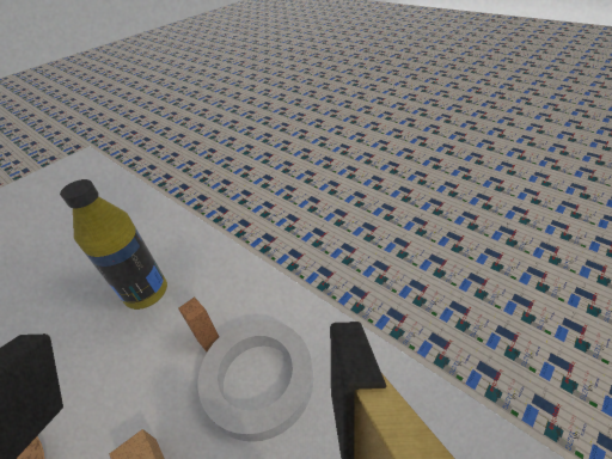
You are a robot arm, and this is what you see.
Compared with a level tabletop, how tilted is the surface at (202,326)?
About 90°.
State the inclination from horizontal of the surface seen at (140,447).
About 0°.
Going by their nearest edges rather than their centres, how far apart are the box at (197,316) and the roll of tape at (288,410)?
About 7 millimeters.
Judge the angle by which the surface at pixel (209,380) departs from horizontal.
About 0°.
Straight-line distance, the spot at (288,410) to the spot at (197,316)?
About 126 millimeters.
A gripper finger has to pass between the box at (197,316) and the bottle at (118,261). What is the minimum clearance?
About 87 millimeters.
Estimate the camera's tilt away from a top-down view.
About 45°.
